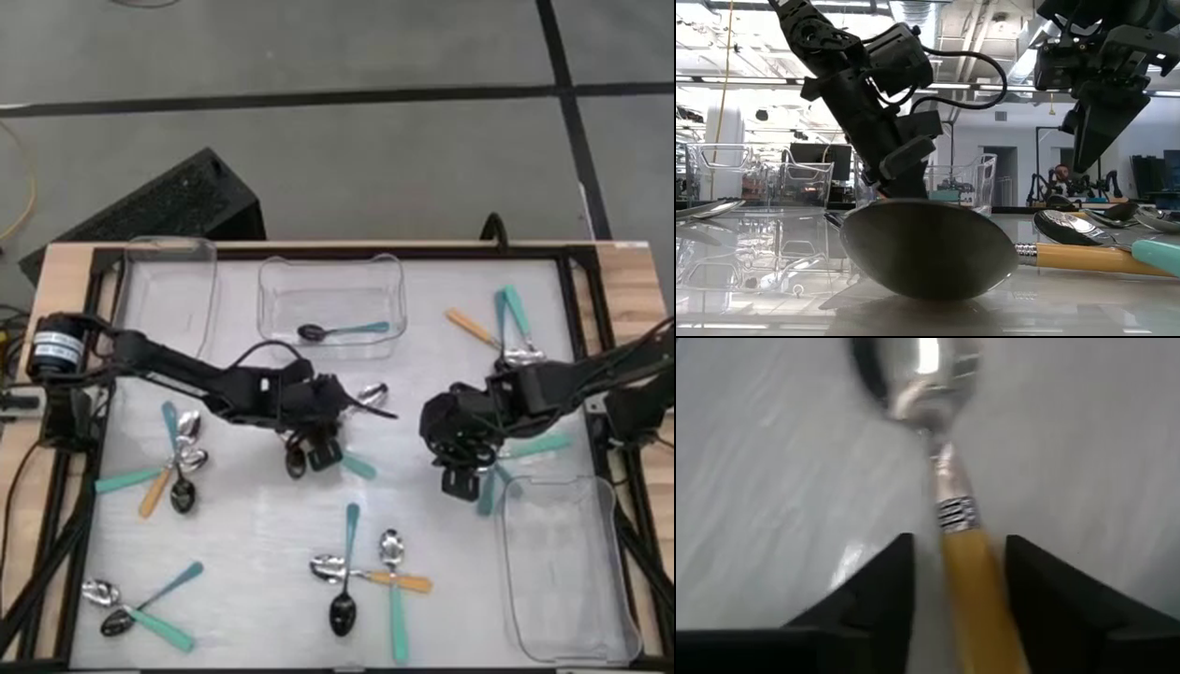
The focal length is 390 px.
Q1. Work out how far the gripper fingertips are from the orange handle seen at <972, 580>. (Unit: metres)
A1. 0.015 metres

